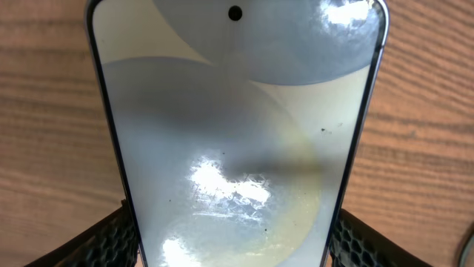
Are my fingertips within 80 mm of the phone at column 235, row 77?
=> yep
